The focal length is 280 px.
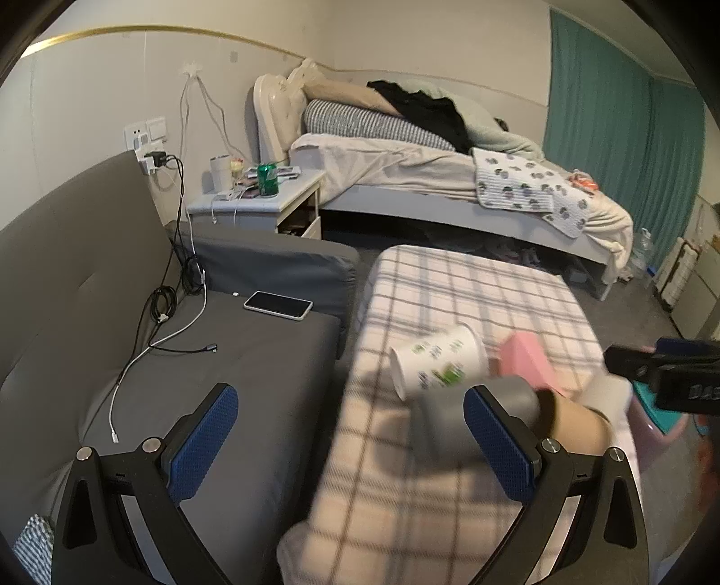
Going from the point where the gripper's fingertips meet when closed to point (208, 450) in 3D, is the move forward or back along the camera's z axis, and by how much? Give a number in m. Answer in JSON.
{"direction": "back", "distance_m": 0.053}

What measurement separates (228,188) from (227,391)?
1.01 meters

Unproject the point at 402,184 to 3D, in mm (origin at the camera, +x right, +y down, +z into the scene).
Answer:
(242, -568, 1163)

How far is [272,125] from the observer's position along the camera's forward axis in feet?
3.46

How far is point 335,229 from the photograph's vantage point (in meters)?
1.59

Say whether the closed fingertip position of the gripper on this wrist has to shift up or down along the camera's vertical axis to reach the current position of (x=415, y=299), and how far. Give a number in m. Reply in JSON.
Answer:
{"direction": "up", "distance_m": 0.048}

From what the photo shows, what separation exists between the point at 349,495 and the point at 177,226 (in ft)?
2.39

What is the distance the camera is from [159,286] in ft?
1.93

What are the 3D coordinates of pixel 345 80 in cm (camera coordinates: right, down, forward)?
(-3.4, -213.3, 194.8)

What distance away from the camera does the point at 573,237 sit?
103.8 cm

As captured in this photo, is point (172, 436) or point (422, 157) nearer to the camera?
point (172, 436)

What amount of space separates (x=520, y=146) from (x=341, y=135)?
1033 mm

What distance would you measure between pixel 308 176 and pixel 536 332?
0.99 metres

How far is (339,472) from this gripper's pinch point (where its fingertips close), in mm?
133

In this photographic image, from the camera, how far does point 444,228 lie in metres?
1.65

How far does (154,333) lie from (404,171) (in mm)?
1152

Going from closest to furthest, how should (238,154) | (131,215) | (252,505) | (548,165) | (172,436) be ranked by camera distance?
(172,436) → (252,505) → (131,215) → (238,154) → (548,165)

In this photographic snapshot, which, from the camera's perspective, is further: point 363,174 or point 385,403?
point 363,174

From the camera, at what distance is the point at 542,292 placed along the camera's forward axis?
417 mm

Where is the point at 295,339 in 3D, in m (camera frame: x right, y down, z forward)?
(-0.117, 0.066, 0.592)

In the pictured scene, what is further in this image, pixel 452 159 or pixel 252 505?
pixel 452 159

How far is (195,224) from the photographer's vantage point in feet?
2.27

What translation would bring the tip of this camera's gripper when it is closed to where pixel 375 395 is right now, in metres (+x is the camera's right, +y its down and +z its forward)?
(0.027, 0.053, 0.142)

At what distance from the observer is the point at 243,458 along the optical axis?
0.39 metres

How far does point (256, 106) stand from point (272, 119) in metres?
0.11

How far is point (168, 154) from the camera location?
65.7 centimetres

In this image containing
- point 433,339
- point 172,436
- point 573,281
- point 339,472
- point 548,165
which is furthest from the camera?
point 548,165
